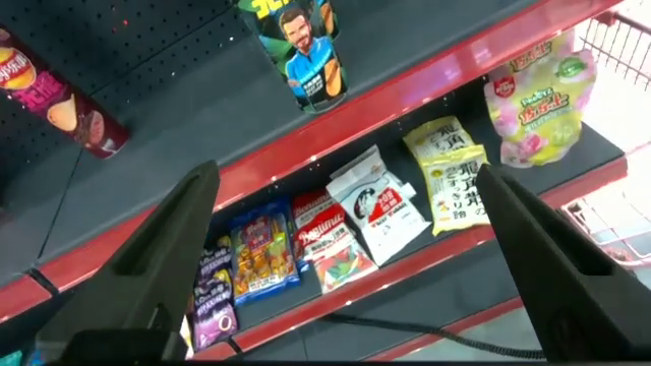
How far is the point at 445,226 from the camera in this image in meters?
0.66

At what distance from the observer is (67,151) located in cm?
62.9

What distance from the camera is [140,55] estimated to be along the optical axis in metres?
0.56

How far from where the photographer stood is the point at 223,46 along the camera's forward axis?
581mm

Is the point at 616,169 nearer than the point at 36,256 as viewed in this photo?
No

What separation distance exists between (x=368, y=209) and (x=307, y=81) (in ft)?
1.41

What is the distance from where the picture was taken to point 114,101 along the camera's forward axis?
0.60 meters

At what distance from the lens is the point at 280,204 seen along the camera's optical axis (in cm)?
84.4

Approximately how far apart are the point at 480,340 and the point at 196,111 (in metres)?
0.95

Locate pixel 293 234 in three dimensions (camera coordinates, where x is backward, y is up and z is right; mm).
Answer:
(-786, -107, -73)

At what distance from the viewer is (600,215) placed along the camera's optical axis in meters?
0.96

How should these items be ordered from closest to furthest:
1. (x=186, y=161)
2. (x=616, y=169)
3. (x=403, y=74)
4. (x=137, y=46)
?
(x=403, y=74) < (x=186, y=161) < (x=137, y=46) < (x=616, y=169)

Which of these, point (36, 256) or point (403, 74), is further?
point (36, 256)

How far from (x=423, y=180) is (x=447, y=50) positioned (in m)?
0.43

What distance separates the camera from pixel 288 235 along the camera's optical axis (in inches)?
30.83

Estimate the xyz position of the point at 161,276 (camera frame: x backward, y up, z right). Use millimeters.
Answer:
(-82, -21, -40)

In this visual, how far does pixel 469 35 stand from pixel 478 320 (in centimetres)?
86.3

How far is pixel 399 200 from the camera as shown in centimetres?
70.9

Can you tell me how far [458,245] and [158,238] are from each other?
65.8 cm

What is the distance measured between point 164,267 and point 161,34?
582 millimetres

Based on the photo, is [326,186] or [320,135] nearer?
[320,135]

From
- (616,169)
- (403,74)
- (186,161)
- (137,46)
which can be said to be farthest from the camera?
(616,169)

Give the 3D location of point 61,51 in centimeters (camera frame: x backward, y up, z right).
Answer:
(-52.7, 21.7, -41.4)
